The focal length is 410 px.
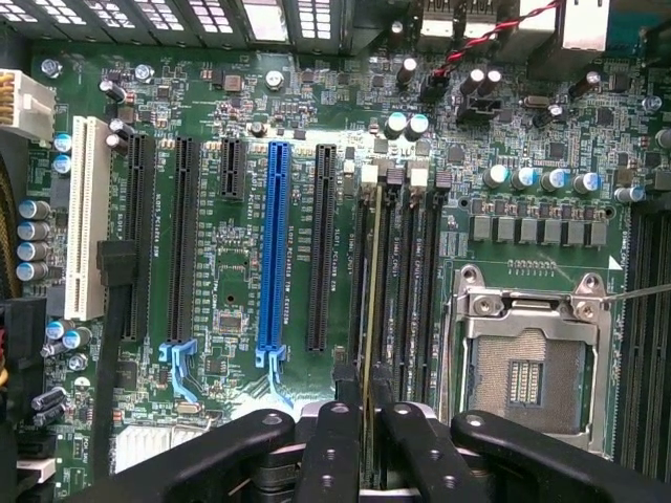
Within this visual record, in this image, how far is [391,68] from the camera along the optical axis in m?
0.19

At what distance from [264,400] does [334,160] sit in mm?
113

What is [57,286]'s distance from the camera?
185mm

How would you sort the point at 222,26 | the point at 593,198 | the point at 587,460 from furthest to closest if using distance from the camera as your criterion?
the point at 593,198
the point at 222,26
the point at 587,460

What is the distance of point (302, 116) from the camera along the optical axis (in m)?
0.19

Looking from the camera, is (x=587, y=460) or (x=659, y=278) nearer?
(x=587, y=460)

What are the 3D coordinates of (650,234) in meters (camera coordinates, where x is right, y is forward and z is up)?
(0.144, 0.186, 0.010)

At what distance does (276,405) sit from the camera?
0.622 feet

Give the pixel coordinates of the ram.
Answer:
(371,294)

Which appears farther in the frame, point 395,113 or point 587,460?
point 395,113

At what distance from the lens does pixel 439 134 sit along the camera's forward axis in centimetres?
18.7

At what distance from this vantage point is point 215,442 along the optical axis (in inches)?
3.58

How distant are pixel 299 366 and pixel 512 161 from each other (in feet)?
0.44

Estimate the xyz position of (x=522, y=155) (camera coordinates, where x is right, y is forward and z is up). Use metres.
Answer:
(0.086, 0.188, 0.046)

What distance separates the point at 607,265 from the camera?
0.618ft

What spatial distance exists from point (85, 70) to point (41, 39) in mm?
25

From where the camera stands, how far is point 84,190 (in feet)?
0.57

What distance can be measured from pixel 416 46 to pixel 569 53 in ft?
0.20
